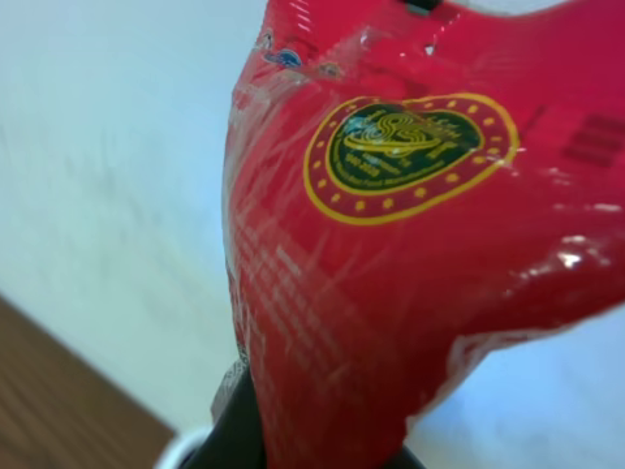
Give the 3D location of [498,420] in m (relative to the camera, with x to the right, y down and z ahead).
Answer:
(0.089, 0.089, 0.205)

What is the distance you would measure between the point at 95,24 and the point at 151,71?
0.048 m

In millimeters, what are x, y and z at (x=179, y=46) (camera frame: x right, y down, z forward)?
(-71, -100, 220)

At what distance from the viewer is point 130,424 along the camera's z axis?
28.4 centimetres

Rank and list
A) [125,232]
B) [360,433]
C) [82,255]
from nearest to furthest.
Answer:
[360,433] → [125,232] → [82,255]

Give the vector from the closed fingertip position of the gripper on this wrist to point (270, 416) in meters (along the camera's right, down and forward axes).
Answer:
(-0.002, -0.006, -0.029)

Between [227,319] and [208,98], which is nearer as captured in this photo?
[208,98]

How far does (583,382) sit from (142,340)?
25.4 cm

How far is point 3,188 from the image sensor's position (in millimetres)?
300

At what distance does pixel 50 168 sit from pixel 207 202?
127mm

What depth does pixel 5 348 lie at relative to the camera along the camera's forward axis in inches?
11.63

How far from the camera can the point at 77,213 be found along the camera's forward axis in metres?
0.277

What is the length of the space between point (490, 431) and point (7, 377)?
30.3cm

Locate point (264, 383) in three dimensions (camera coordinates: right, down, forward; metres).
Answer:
(-0.008, 0.026, 0.074)

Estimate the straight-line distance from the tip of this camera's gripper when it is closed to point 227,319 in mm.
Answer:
166

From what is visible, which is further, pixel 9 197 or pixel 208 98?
pixel 9 197

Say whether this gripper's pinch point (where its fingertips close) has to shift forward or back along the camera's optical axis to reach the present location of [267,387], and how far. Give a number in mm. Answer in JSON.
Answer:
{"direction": "back", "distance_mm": 19}

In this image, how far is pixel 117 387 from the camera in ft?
0.995

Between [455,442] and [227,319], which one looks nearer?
[455,442]

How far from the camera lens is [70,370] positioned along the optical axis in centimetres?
30.1

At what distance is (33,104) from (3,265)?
139 millimetres

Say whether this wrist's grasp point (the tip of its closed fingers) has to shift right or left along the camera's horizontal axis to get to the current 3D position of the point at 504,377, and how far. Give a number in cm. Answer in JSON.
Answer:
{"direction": "right", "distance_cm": 9.3}

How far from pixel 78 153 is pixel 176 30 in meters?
0.106

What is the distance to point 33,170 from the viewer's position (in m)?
0.282

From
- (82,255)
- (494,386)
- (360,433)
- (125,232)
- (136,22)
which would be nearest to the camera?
(360,433)

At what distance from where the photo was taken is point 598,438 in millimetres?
190

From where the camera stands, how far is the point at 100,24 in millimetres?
234
